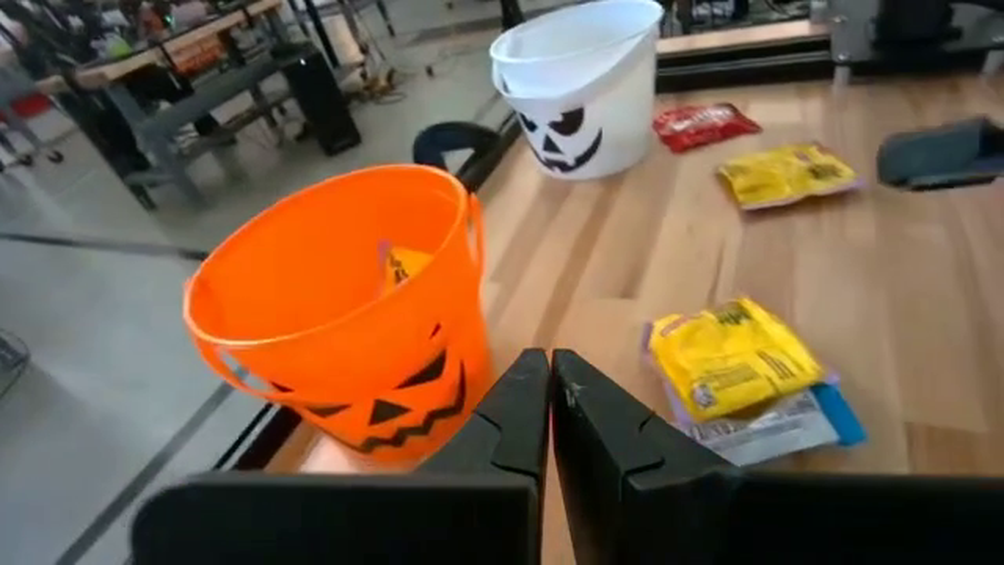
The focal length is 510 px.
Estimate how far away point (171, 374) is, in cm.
185.5
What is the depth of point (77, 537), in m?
1.393
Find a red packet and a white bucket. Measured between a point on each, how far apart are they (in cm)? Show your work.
Red packet: pixel (705, 123), depth ≈ 46.9 cm
White bucket: pixel (578, 82), depth ≈ 39.2 cm
Difference in the image plane ≈ 12.9 cm
Depth difference = 46.9 - 39.2 = 7.7 cm
Distance = √(difference in the image plane² + depth difference²) = √(12.9² + 7.7²) = 15.0 cm
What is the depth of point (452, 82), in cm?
363.9
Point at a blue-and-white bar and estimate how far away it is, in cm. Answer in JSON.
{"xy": [782, 430], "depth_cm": 21.8}
